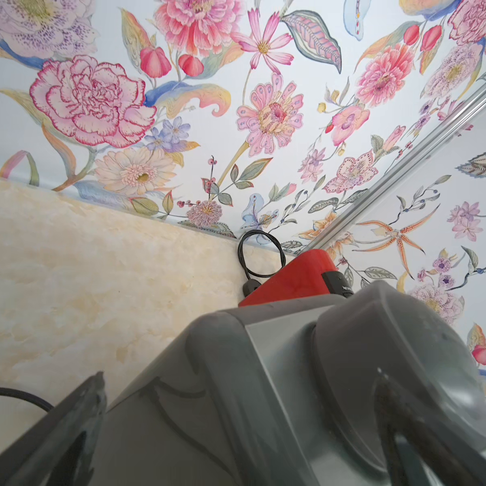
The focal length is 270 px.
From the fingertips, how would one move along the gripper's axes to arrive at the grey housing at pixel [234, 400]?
left: 0.002 m / down: 0.008 m / forward: 0.002 m
